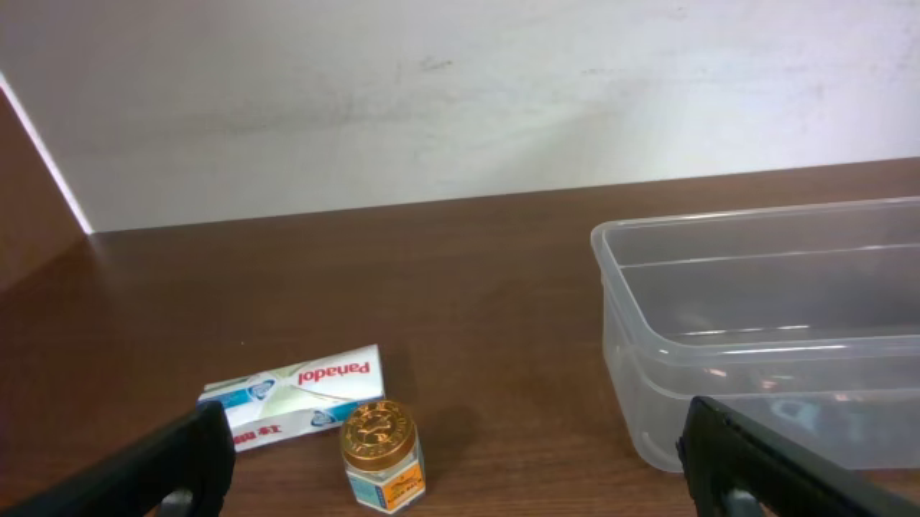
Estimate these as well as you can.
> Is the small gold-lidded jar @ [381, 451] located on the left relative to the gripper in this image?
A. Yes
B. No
A
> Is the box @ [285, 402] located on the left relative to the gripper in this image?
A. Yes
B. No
A
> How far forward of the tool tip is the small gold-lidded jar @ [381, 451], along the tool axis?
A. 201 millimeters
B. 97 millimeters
B
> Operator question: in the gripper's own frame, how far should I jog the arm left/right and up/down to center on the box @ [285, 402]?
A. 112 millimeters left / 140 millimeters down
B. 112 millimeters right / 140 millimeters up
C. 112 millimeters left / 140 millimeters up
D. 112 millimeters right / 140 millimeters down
A
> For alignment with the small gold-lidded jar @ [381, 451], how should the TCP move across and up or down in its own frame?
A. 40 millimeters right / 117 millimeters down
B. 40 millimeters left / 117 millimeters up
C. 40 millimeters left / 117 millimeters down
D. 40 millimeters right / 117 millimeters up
C
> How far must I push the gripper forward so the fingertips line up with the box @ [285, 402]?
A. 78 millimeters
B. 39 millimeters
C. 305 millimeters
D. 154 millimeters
D
